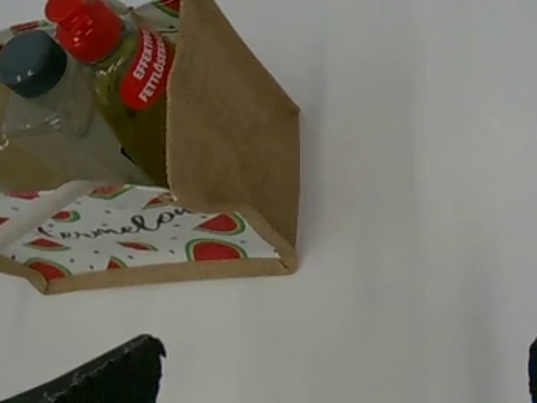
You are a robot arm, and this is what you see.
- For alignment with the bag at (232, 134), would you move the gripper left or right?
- Left.
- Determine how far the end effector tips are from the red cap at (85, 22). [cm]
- 22.5 cm.
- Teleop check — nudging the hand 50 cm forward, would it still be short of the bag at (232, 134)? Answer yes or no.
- No.
